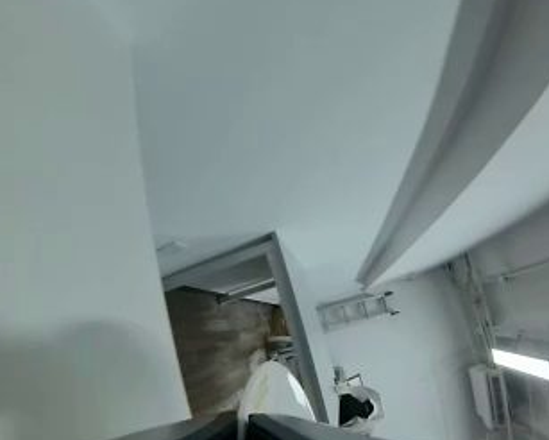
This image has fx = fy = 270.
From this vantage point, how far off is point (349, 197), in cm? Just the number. 110.4
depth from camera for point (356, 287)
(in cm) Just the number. 416.0
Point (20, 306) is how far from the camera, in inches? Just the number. 3.6
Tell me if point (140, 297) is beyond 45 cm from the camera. no
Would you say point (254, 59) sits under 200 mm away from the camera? no
